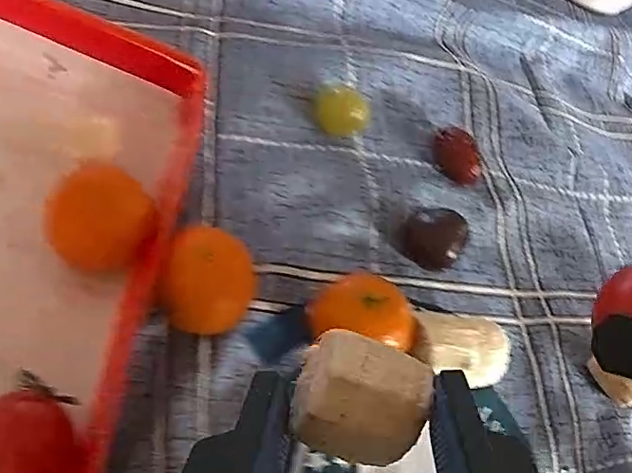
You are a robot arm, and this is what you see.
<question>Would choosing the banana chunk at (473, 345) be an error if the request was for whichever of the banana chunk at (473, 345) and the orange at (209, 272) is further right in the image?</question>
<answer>No</answer>
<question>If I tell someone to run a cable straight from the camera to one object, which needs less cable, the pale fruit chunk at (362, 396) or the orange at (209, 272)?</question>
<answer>The pale fruit chunk</answer>
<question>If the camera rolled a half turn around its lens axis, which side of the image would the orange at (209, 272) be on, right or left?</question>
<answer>Right</answer>
